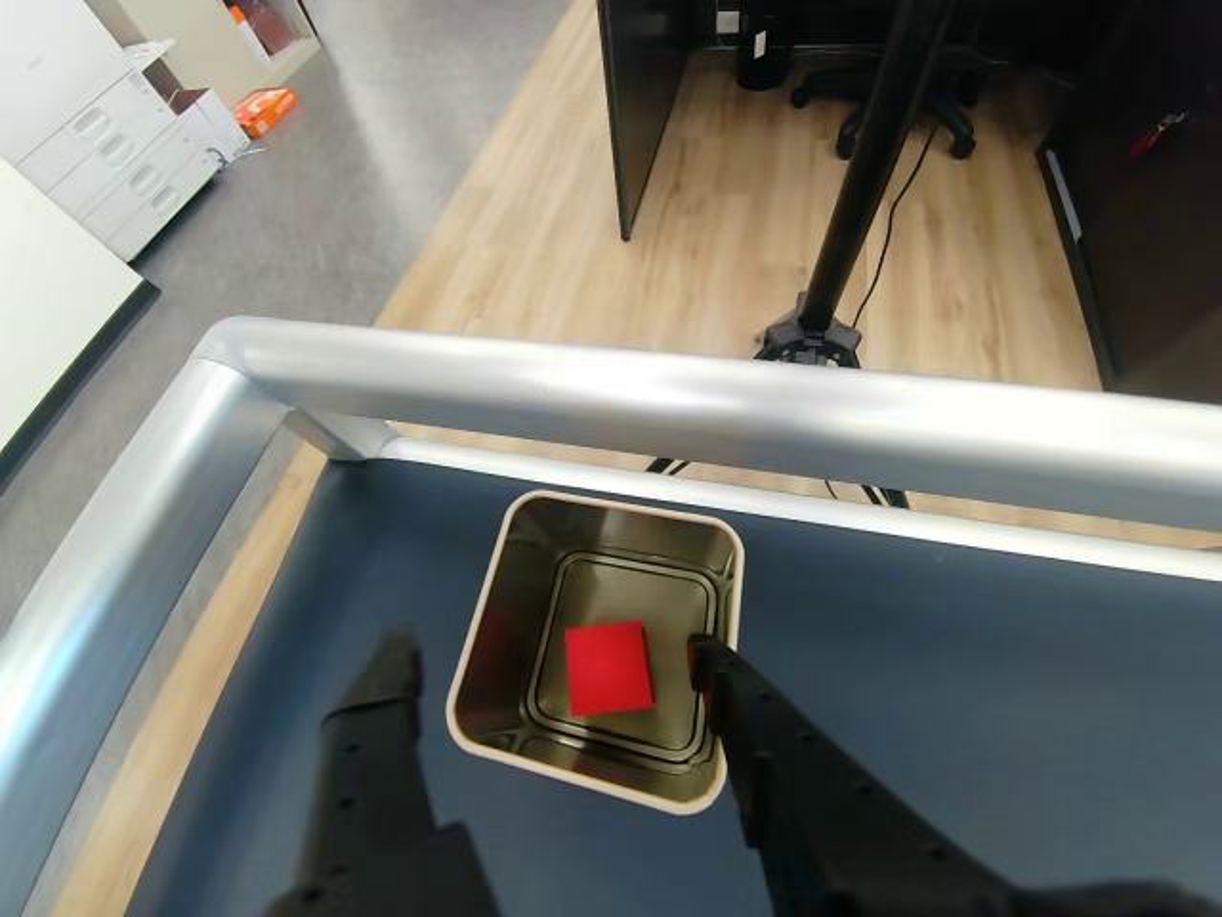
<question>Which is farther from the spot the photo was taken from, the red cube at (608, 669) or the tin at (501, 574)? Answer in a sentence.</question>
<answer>Out of the red cube at (608, 669) and the tin at (501, 574), the one further from the camera is the red cube.</answer>
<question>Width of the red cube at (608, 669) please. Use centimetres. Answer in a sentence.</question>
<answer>From the image, the width of the red cube at (608, 669) is estimated at 3.0 cm.</answer>
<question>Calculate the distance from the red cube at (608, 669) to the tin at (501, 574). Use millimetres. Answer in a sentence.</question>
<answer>In the real scene, the red cube at (608, 669) and the tin at (501, 574) are separated by 59 mm, point to point.</answer>
